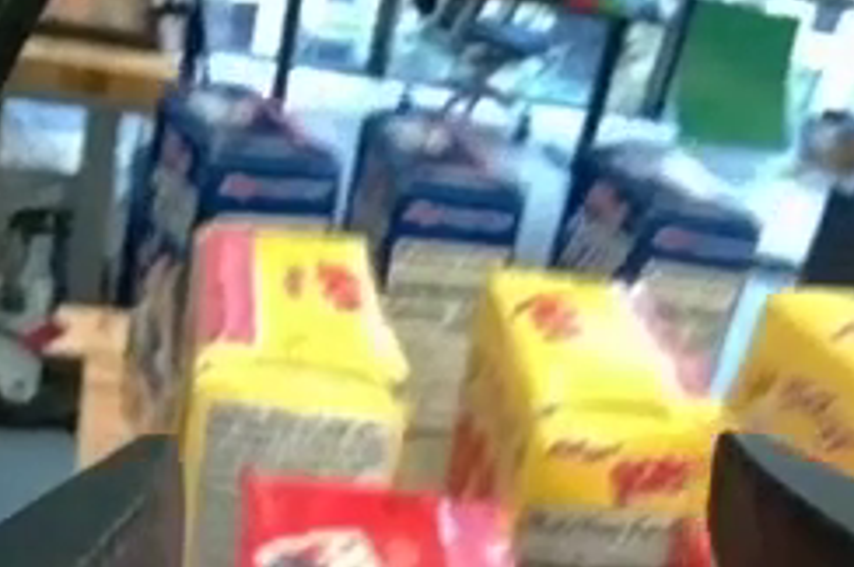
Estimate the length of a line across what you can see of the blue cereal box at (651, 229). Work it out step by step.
Real span ≈ 7.5 cm
Edge pixels: (576, 178), (741, 291)
Apparent span = √((741 − 576)² + (291 − 178)²) = 200 px
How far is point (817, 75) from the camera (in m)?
4.786
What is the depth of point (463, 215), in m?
0.353
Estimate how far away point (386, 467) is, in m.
0.216
